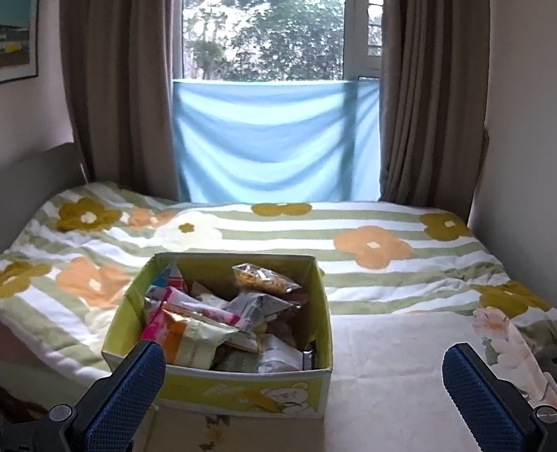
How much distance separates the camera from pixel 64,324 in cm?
72.4 centimetres
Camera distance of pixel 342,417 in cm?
40.8 centimetres
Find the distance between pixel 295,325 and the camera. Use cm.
57.8 centimetres
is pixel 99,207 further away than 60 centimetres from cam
Yes
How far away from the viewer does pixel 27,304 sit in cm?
70.0 centimetres
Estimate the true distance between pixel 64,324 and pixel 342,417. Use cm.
74.1 centimetres
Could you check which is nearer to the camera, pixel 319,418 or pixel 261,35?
Pixel 319,418
